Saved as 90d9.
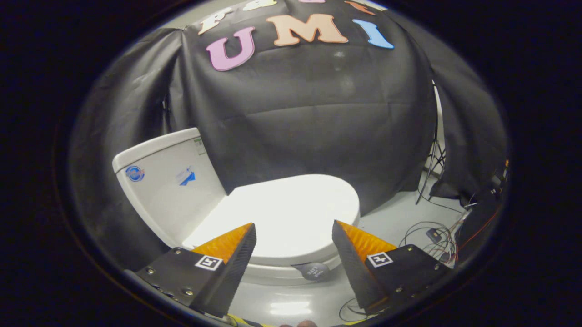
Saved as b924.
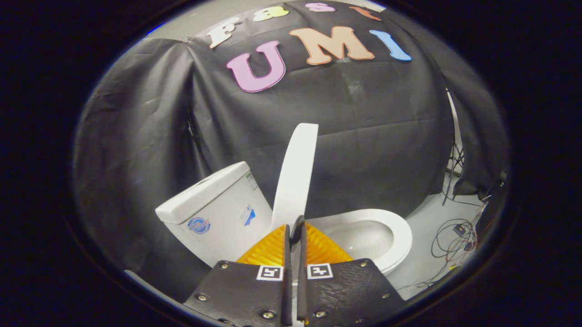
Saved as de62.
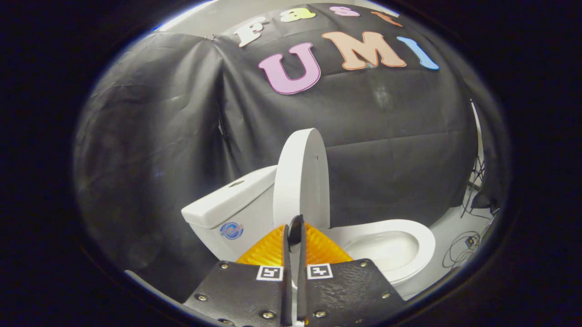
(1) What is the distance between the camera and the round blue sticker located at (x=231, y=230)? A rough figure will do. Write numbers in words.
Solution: twenty-two centimetres
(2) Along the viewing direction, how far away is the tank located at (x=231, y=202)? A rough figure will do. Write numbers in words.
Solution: twenty-four centimetres
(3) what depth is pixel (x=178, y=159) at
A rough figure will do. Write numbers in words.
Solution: forty-two centimetres
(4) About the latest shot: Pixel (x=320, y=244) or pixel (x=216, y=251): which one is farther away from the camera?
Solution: pixel (x=216, y=251)
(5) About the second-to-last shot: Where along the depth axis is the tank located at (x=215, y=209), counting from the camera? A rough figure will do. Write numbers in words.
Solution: twenty-seven centimetres
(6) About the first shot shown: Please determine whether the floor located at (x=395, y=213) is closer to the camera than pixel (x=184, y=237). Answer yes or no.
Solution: no
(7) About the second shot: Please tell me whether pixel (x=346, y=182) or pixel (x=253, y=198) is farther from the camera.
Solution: pixel (x=346, y=182)
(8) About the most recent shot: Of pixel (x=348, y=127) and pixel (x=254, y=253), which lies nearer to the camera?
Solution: pixel (x=254, y=253)
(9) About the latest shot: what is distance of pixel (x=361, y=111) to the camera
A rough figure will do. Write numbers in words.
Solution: fifty-one centimetres
